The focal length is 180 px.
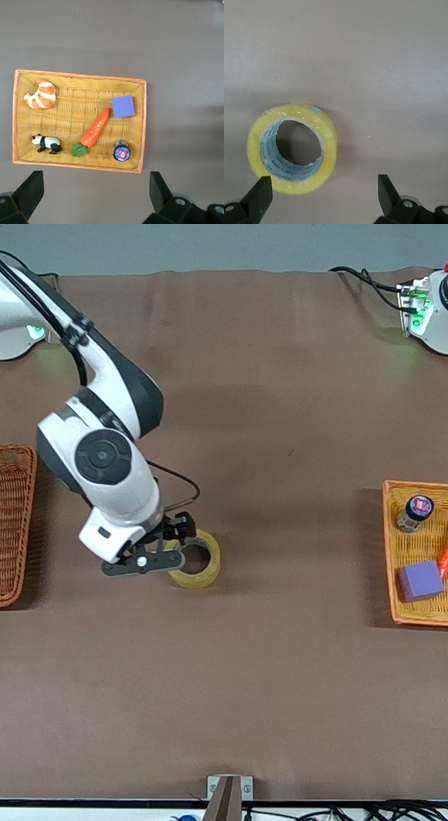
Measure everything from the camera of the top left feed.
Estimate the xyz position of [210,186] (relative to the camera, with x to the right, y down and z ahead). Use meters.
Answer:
(0.340, 0.257, 0.623)

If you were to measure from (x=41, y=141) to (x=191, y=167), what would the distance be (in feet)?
1.655

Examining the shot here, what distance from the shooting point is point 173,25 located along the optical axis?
0.605 m

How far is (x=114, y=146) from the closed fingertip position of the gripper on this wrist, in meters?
0.412

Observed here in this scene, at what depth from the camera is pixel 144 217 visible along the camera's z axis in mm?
618

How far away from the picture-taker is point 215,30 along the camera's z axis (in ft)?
2.002

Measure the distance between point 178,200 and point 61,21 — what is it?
0.634 m

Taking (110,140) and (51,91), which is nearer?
(51,91)

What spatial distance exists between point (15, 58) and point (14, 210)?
611mm

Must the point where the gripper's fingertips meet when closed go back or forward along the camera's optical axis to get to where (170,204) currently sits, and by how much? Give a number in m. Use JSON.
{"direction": "back", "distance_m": 0.060}

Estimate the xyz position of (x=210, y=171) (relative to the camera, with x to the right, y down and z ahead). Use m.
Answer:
(0.339, 0.206, 0.622)

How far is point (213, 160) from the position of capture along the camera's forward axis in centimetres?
62.1

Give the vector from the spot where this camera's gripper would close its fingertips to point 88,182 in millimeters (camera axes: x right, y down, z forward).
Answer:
(-66, 178, 445)

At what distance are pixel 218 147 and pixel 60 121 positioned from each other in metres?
0.540

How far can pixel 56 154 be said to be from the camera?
575 mm

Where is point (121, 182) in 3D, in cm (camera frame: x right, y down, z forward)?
(3.4, 24.2, 61.2)

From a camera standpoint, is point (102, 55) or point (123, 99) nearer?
point (123, 99)

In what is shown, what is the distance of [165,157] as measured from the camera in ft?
2.017

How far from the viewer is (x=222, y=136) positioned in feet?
2.034

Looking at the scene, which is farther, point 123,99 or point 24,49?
point 24,49

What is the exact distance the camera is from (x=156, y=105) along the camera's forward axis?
60.9cm

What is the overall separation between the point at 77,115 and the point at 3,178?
334 millimetres

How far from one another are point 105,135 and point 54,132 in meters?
0.170

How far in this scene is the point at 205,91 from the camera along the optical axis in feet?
2.015

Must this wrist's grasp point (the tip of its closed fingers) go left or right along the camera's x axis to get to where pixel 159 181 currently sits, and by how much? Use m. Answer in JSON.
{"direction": "right", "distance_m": 0.048}
